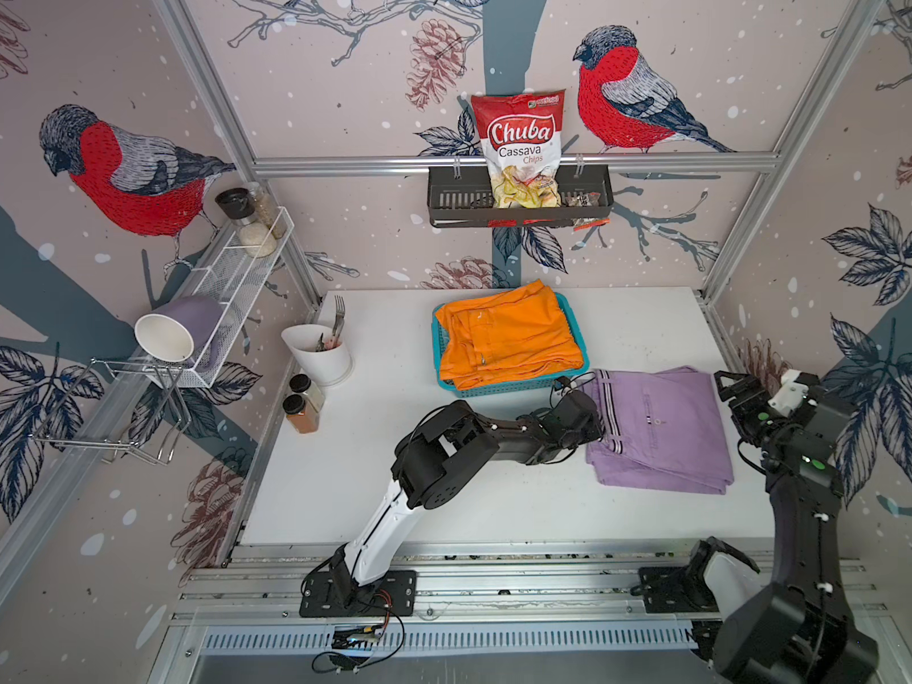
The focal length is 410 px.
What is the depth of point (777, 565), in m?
0.474
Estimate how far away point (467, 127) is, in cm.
92.5
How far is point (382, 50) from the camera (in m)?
0.807
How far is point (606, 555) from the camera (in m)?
0.813
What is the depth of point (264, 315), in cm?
103.2
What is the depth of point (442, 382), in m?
0.923
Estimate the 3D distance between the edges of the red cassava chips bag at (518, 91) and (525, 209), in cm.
22.1
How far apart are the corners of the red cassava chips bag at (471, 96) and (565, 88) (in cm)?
18.3
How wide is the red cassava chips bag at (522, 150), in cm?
16.0
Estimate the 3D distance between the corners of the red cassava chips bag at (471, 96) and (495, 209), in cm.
21.9
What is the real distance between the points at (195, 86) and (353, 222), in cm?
40.5
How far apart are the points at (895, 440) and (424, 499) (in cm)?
79.4
